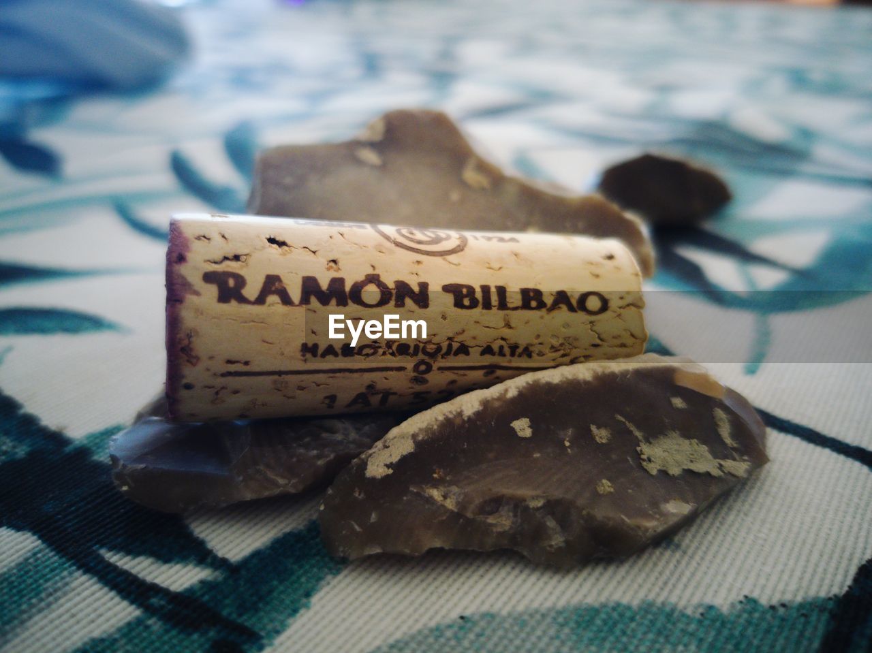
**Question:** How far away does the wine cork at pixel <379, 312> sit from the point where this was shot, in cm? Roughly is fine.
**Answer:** 9 centimeters

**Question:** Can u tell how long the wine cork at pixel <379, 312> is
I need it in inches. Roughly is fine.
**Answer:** 2 inches

